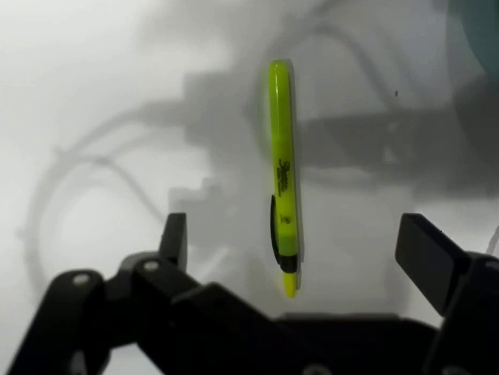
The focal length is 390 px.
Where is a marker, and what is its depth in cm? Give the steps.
Position in the image: (284, 212)
Edge pixels: (277, 61), (286, 295)
Size in the image = sqrt((286 - 277)^2 + (295 - 61)^2) = 234 px
Real size: about 15.9 cm
Depth = focal length * real size / size in the image = 390 * 15.9 / 234 = 26.5 cm
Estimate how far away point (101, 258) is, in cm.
27.0
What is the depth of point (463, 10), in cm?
21.7
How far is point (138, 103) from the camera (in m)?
0.239
